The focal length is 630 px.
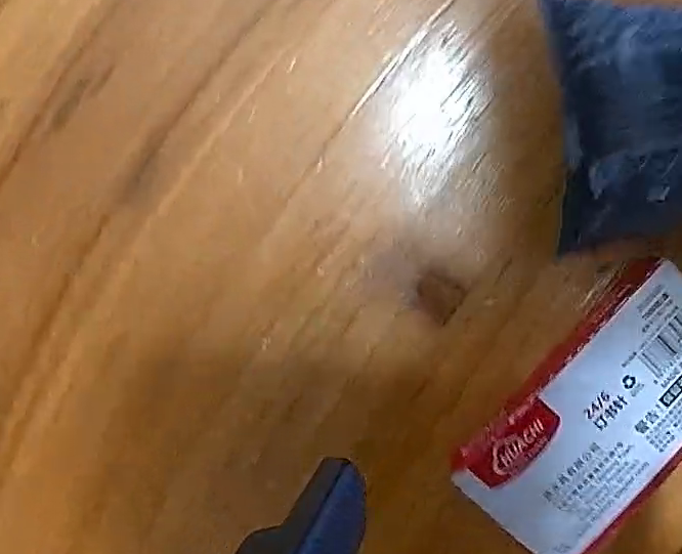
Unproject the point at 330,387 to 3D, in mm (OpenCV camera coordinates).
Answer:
(-4, 30, 174)

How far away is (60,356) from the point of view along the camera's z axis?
0.589 ft

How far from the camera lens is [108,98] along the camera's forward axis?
179 mm

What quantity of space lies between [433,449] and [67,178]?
13.6 cm

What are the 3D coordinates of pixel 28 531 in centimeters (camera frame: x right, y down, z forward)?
(-11.1, 8.0, 18.1)

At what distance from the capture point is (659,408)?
0.163 meters

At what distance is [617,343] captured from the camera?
0.540ft

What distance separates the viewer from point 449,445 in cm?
17.1

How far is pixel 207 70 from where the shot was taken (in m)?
0.176

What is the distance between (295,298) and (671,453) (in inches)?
4.68

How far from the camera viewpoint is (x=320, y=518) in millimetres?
94

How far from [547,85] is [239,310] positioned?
0.354 feet

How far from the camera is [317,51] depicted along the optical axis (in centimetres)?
17.3

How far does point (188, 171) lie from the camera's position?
176 mm

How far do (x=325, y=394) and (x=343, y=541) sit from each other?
0.248 feet

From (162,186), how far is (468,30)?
0.098 metres

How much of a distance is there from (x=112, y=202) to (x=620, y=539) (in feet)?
0.598

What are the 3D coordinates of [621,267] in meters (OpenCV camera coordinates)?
(0.079, -0.003, 0.166)
